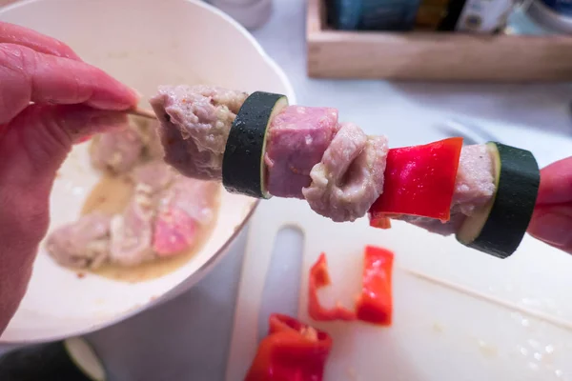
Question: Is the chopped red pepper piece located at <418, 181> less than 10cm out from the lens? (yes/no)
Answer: No

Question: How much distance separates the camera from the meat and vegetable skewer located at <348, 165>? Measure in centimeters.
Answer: 23.2cm

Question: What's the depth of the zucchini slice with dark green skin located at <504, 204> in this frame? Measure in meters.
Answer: 0.228m

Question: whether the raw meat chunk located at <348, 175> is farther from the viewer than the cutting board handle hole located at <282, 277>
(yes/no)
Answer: No

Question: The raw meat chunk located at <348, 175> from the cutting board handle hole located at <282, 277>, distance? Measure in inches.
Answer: 4.6in

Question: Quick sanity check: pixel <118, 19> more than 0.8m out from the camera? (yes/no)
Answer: No

